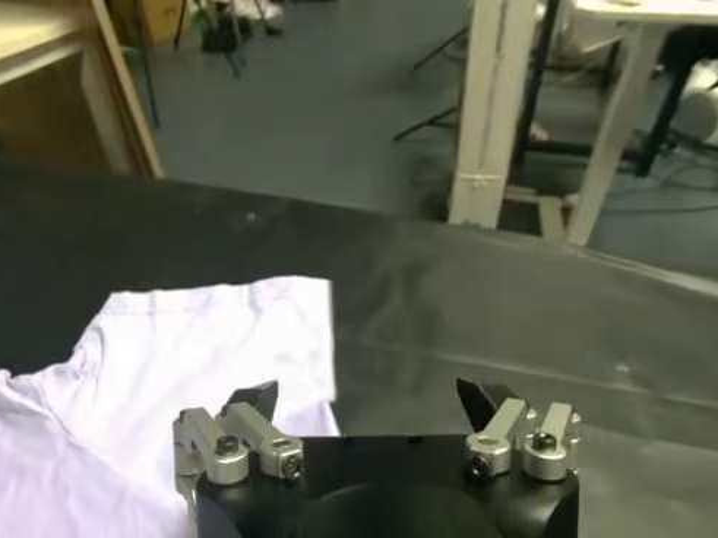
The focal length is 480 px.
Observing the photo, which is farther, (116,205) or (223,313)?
(116,205)

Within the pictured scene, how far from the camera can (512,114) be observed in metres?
0.996

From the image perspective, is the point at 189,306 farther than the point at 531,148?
No

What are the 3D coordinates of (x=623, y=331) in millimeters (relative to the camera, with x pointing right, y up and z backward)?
(165, -39, -303)

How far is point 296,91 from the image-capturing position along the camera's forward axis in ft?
9.087

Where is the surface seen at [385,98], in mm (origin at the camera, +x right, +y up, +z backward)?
(143, 938, -2674)

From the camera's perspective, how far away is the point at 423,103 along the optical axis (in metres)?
2.613

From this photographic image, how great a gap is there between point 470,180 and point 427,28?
10.166ft

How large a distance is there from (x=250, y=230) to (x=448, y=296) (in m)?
0.166

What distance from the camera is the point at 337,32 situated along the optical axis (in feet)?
11.976

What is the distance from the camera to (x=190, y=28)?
3.721 metres

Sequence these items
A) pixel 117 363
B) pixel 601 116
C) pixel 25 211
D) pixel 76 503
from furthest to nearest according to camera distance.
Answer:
pixel 601 116
pixel 25 211
pixel 117 363
pixel 76 503

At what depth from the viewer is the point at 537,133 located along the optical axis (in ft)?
7.086

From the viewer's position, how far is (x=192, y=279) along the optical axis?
0.341 m

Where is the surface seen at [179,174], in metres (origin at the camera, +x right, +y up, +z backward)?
(-0.784, 0.409, -2.076)

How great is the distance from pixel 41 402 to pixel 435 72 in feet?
10.120

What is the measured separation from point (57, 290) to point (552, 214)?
175.2 cm

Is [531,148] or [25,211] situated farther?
[531,148]

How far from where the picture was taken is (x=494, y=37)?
0.911m

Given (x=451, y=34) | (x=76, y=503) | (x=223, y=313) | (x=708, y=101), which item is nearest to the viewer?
(x=76, y=503)

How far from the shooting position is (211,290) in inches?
12.98

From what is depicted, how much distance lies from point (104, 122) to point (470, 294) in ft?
3.576

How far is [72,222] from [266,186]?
64.14 inches
